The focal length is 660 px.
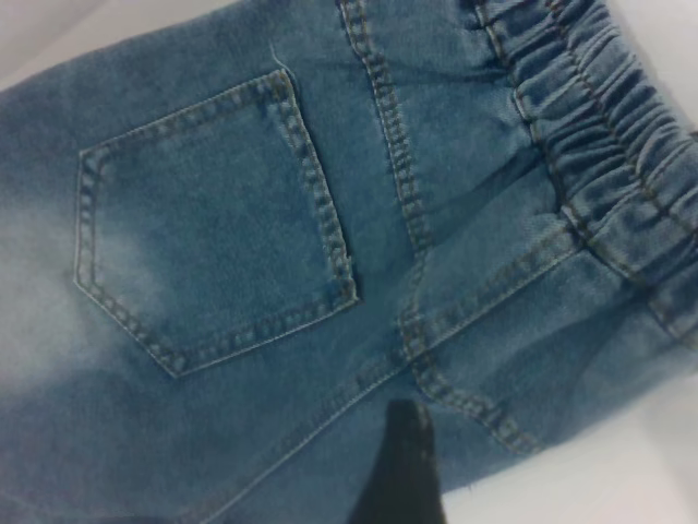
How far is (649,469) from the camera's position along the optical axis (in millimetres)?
229

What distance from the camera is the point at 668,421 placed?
0.752 ft

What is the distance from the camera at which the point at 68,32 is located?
0.503m

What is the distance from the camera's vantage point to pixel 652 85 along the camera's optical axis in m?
0.253

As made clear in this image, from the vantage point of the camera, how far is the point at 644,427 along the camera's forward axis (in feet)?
0.764

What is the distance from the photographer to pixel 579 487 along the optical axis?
24.0 centimetres

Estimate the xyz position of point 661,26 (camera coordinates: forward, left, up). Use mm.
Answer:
(258, -123, 94)

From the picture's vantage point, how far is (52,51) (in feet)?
1.680

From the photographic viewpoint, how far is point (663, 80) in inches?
9.94

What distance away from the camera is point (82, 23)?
49.5 cm
